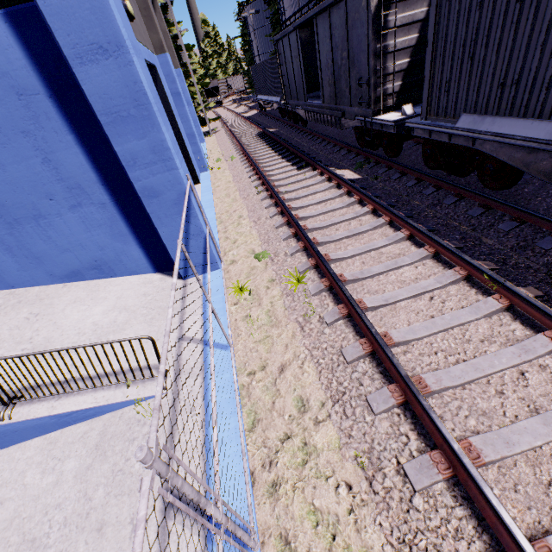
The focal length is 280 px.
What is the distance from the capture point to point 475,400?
10.3 ft

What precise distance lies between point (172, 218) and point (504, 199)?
732 centimetres

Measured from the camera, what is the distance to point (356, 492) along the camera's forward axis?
110 inches

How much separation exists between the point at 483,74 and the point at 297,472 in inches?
304

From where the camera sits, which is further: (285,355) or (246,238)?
(246,238)

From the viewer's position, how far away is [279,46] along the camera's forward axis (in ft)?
51.6

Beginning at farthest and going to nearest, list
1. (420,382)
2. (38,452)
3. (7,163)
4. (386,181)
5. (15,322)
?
(386,181)
(15,322)
(7,163)
(38,452)
(420,382)

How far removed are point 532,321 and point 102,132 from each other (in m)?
7.57

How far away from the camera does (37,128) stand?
4.86 metres

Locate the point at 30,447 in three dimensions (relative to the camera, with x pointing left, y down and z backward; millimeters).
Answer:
(3515, 2452, -3953)

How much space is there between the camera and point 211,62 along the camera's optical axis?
76.9 m

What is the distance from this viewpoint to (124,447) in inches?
144

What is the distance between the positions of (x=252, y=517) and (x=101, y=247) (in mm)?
5945

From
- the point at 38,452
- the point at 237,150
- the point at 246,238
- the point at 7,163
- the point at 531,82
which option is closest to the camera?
the point at 38,452

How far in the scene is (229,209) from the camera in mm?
9781

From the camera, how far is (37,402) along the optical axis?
402 centimetres

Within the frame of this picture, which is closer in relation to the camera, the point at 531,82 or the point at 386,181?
the point at 531,82

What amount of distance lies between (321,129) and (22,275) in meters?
15.8

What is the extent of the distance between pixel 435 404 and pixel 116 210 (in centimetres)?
656

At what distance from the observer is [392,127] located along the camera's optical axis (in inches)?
330

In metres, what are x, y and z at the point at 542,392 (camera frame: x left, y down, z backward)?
(-2.97, 1.29, -3.07)

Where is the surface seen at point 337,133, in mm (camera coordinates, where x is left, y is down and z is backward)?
(-3308, -7657, -14805)

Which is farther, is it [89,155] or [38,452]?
[89,155]
